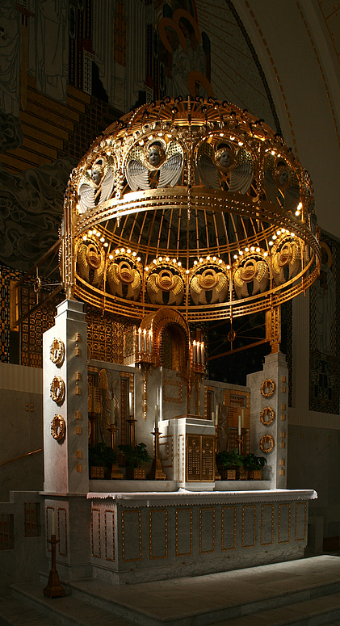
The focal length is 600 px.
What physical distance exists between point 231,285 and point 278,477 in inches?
135

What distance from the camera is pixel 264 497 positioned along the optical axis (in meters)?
8.83

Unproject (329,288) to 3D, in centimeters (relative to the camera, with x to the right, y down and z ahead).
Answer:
(423, -64, 1591)

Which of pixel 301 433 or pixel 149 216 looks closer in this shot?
pixel 149 216

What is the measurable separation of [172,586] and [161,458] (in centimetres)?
227

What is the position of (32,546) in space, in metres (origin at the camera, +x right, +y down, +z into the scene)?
(-1.77, 3.01, 7.73)

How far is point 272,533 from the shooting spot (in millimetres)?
9000

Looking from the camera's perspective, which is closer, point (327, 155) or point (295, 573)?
point (295, 573)

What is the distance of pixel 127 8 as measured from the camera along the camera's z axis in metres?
12.5

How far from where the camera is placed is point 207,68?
1402 centimetres

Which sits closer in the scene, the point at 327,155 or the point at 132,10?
the point at 132,10

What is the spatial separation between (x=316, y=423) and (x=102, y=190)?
918cm

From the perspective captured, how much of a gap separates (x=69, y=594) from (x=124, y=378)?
10.7 ft

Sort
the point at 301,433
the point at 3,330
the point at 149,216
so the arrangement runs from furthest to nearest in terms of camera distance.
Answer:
the point at 301,433, the point at 149,216, the point at 3,330

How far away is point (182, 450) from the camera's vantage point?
875cm

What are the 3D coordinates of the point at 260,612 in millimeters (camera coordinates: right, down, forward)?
(978, 3241, 6480)

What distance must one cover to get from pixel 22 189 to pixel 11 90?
5.65ft

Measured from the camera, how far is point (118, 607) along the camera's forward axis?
6.12 meters

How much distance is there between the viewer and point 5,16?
1021 cm

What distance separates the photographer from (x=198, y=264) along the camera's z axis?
1102cm

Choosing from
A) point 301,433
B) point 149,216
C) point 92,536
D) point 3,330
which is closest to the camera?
point 92,536

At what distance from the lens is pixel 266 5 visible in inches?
607

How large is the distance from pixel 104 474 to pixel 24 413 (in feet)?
5.64
